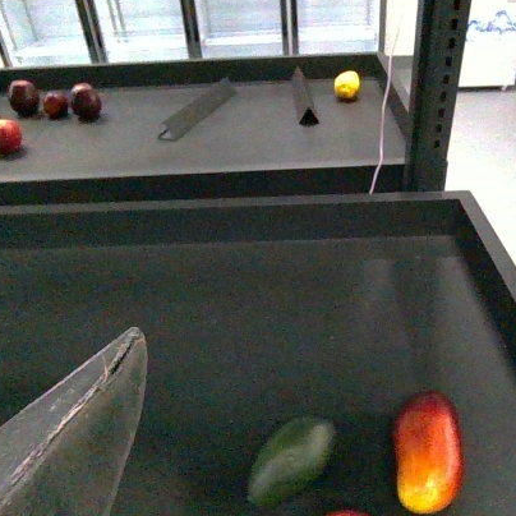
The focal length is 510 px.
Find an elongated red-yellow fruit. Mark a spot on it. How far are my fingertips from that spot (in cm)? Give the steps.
Where the fingertips would meet: at (353, 350), depth ~ 10.0 cm
Elongated red-yellow fruit: at (428, 428), depth ~ 48.0 cm
Ahead = object depth - fingertip depth = 48.0 - 10.0 = 38.0 cm
Right of the fingertips ~ 10.1 cm
Down from the fingertips ~ 16.0 cm
Total distance = sqrt(ahead**2 + right**2 + down**2) = sqrt(38.0**2 + 10.1**2 + 16.0**2) = 42.5 cm
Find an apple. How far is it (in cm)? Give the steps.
Pixel: (1, 133)
Edge pixels: (2, 119), (2, 153)
Apparent size = 153 - 119 = 34 px
Real size ~ 7.8 cm
Distance from the camera = focal length * real size / apparent size = 510 * 7.8 / 34 = 117.0 cm
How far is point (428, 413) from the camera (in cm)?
49.5
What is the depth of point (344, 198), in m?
0.815
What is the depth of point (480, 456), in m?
0.505
